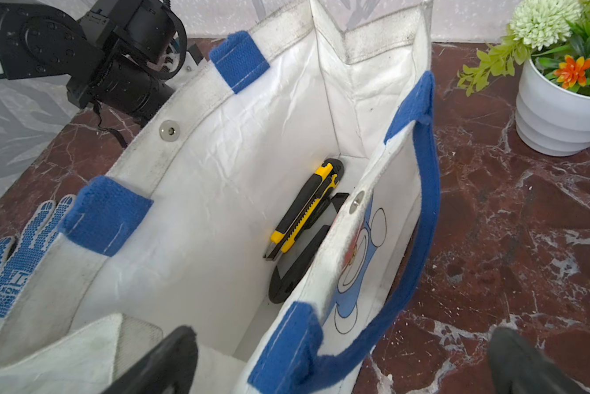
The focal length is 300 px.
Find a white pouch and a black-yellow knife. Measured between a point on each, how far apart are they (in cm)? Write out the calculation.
White pouch: at (301, 93), depth ≈ 30.1 cm
Black-yellow knife: at (304, 211), depth ≈ 38.3 cm
Offset across the image ≈ 12.1 cm
Depth offset = 38.3 − 30.1 = 8.2 cm
Distance = √(offset across the image² + depth offset²) = √(12.1² + 8.2²) = 14.6 cm
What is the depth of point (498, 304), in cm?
32.0
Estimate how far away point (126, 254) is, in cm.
19.4
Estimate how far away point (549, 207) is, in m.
0.36
